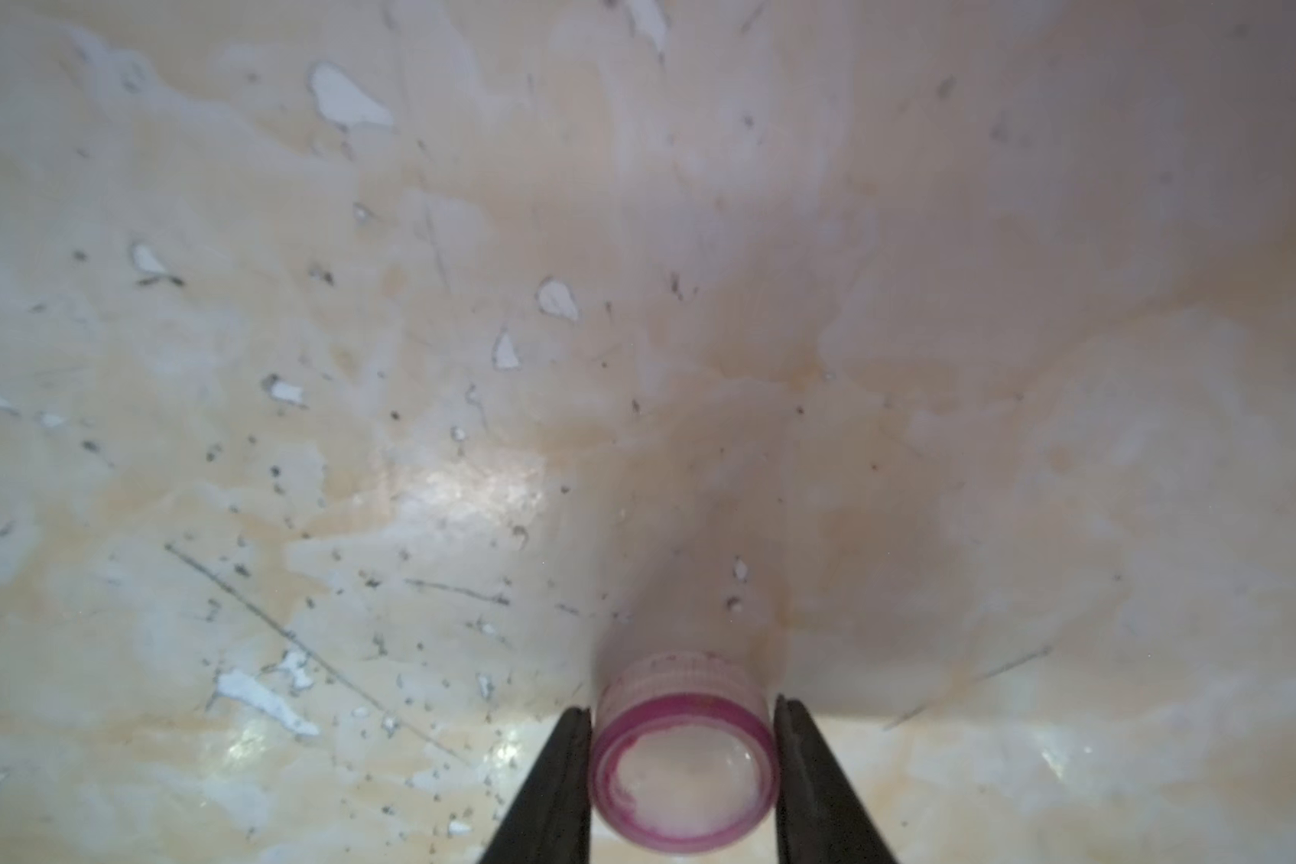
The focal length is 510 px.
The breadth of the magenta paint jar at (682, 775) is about 1.2 inches.
